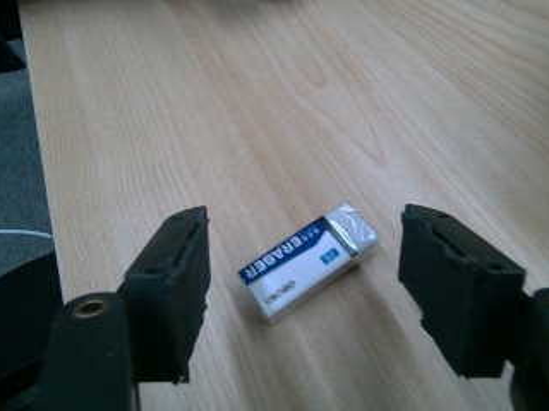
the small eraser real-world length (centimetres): 4
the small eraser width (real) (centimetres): 2
